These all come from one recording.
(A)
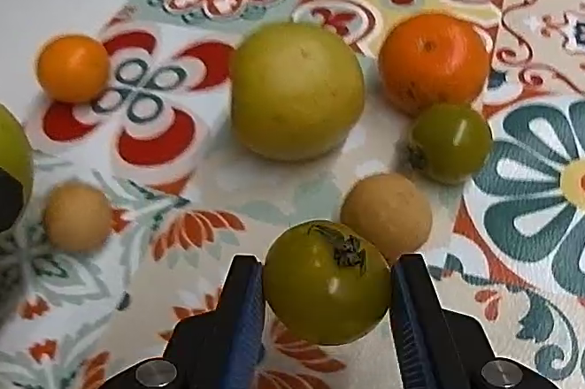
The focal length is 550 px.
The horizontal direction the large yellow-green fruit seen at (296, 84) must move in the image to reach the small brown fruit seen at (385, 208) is right.
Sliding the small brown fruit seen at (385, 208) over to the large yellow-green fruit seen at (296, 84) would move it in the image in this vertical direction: up.
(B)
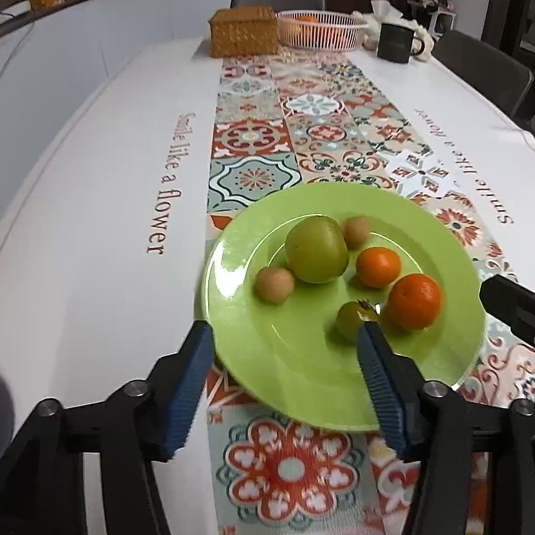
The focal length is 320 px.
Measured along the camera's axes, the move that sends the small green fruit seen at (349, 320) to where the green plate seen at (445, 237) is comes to 10.1 centimetres to the right, 5.7 centimetres up and 5.7 centimetres forward.
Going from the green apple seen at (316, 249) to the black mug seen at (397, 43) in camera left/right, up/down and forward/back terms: 25.0 centimetres to the right, 49.4 centimetres up and 41.2 centimetres forward.
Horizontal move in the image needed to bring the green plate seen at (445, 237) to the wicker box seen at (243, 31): left.
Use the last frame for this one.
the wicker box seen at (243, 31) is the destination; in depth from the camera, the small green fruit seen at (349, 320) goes farther
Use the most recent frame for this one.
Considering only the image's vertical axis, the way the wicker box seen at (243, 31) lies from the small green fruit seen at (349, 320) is up.
